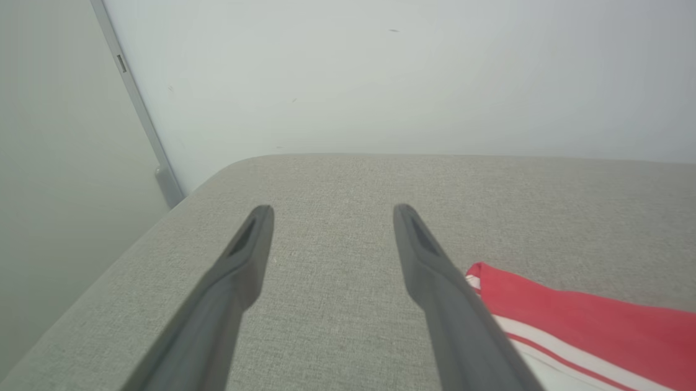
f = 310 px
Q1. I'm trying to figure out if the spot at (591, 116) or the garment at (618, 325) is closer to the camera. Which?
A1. garment at (618, 325)

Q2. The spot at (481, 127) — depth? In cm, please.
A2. 59.1

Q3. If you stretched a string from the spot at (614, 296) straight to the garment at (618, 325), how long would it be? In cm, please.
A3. 4.3

